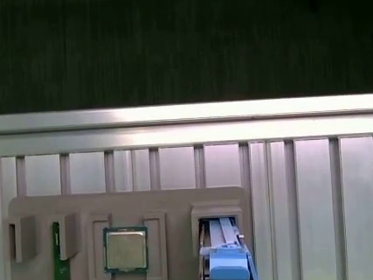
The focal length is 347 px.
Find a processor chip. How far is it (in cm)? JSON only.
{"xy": [125, 249], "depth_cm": 28.1}
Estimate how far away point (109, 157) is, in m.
0.30
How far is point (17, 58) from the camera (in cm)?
112.6
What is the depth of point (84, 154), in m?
0.30
